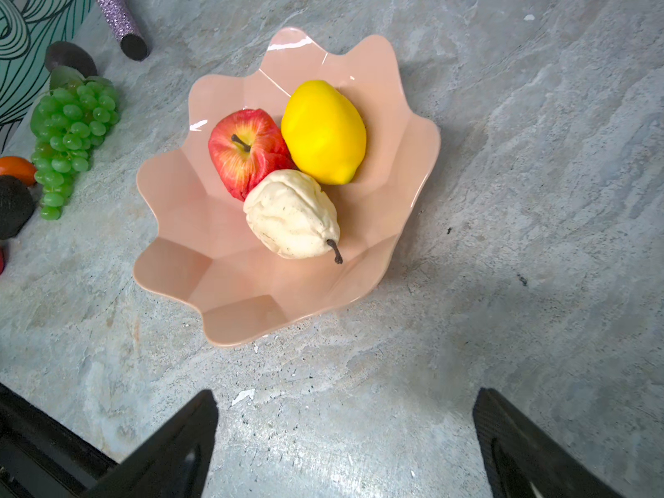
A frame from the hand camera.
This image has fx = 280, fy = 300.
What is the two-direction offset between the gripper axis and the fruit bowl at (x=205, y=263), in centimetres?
11.8 centimetres to the left, 3.4 centimetres down.
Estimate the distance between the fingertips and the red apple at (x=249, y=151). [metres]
0.186 metres.
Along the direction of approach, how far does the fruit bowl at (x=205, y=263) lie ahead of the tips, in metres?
0.148 metres.
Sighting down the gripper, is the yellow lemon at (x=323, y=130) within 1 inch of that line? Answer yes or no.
No.
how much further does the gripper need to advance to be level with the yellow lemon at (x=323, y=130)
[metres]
0.159 metres.
